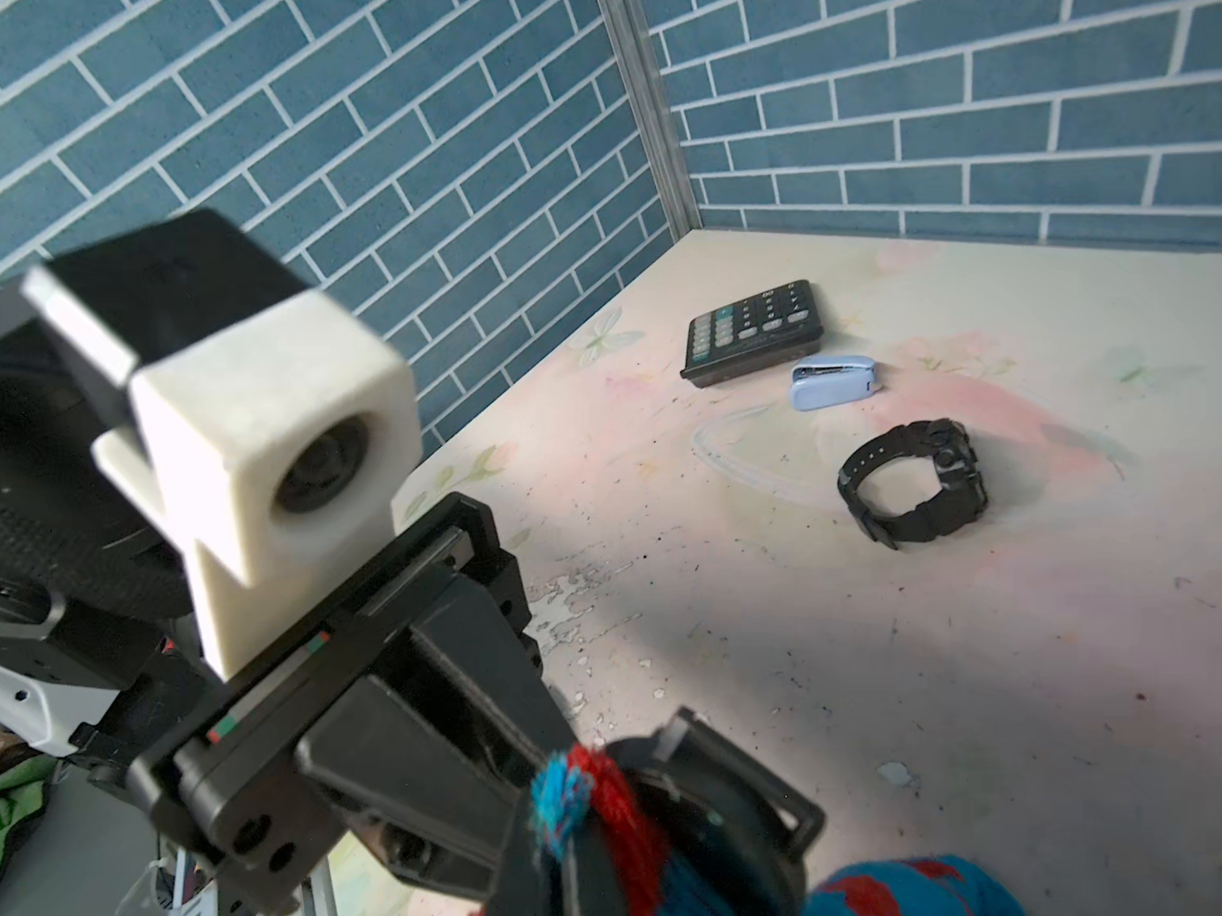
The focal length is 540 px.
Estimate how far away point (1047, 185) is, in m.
0.452
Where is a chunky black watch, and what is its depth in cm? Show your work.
Position in the image: (931, 438)
Edges: (889, 431), (934, 538)
Apparent span = sqrt((934 - 889)^2 + (538 - 431)^2) = 116 px
Real span ≈ 7.7 cm
Distance = focal length * real span / apparent span = 540 * 7.7 / 116 = 35.8 cm
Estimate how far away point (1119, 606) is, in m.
0.270
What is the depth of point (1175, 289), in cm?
37.3
